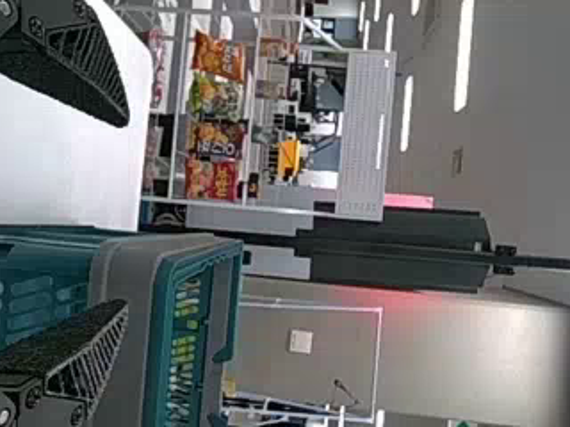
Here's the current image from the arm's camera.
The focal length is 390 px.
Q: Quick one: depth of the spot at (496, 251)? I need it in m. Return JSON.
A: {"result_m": 1.486}
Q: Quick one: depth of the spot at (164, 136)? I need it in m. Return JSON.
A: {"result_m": 1.846}
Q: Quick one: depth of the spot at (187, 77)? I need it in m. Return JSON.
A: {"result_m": 1.620}
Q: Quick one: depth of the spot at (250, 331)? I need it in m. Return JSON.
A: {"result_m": 2.311}
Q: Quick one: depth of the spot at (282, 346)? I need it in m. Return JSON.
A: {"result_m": 2.291}
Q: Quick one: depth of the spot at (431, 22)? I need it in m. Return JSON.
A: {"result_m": 5.482}
